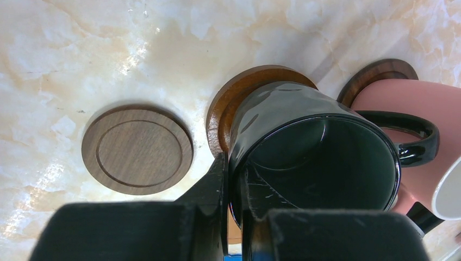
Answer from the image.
For a two-finger grasp, how wide is the brown coaster at pixel [136, 144]? A rough figure will do.
Roughly 0.09 m.
